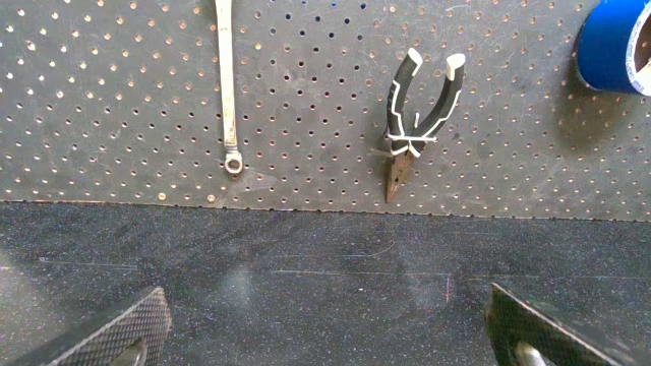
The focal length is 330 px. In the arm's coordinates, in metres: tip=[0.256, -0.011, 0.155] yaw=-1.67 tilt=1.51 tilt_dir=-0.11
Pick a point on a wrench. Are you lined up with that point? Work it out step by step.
Wrench: pixel (228, 86)
Going straight down, the gripper lands: below the image
Gap right in the image ≈ -0.100 m
Gap up in the image ≈ 0.241 m
Image right, in the arm's axes = (cos(yaw), sin(yaw)) = (cos(-1.67), sin(-1.67)) = (-0.099, -0.995)
Image up, in the arm's axes = (-sin(yaw), cos(yaw)) = (0.995, -0.099)
Move = gap right · image right + gap up · image up = -0.100 · (-0.099, -0.995) + 0.241 · (0.995, -0.099) = (0.250, 0.076) m
Target = tip + move = (0.256, -0.011) + (0.250, 0.076) = (0.506, 0.065) m
Length of the move = √(0.250² + 0.076²) = 0.261 m
Lined up (within 0.02 m)? 0.261 ≥ 0.02, so no
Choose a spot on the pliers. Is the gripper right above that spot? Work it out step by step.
Pliers: pixel (397, 110)
Going straight down, the gripper lands: below the image
Gap right in the image ≈ 0.055 m
Gap up in the image ≈ 0.216 m
Image right, in the arm's axes = (cos(yaw), sin(yaw)) = (cos(-1.67), sin(-1.67)) = (-0.099, -0.995)
Image up, in the arm's axes = (-sin(yaw), cos(yaw)) = (0.995, -0.099)
Move = gap right · image right + gap up · image up = 0.055 · (-0.099, -0.995) + 0.216 · (0.995, -0.099) = (0.209, -0.076) m
Target = tip + move = (0.256, -0.011) + (0.209, -0.076) = (0.465, -0.087) m
Length of the move = √(0.209² + (-0.076)²) = 0.222 m
Lined up (within 0.02 m)? 0.222 ≥ 0.02, so no
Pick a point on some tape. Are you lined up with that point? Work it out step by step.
Tape: pixel (615, 46)
Going straight down, the gripper lands: below the image
Gap right in the image ≈ 0.232 m
Gap up in the image ≈ 0.248 m
Image right, in the arm's axes = (cos(yaw), sin(yaw)) = (cos(-1.67), sin(-1.67)) = (-0.099, -0.995)
Image up, in the arm's axes = (-sin(yaw), cos(yaw)) = (0.995, -0.099)
Move = gap right · image right + gap up · image up = 0.232 · (-0.099, -0.995) + 0.248 · (0.995, -0.099) = (0.224, -0.255) m
Target = tip + move = (0.256, -0.011) + (0.224, -0.255) = (0.480, -0.266) m
Length of the move = √(0.224² + (-0.255)²) = 0.339 m
Lined up (within 0.02 m)? 0.339 ≥ 0.02, so no
